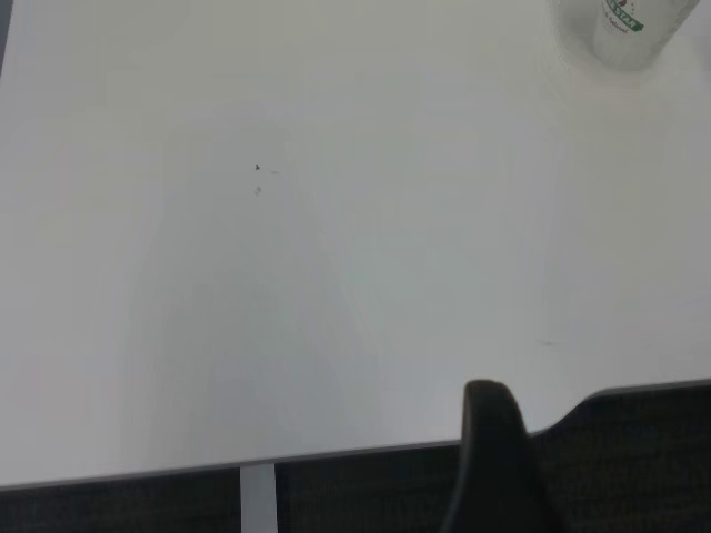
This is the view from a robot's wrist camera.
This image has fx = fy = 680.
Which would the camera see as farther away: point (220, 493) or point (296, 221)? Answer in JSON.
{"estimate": "point (220, 493)"}
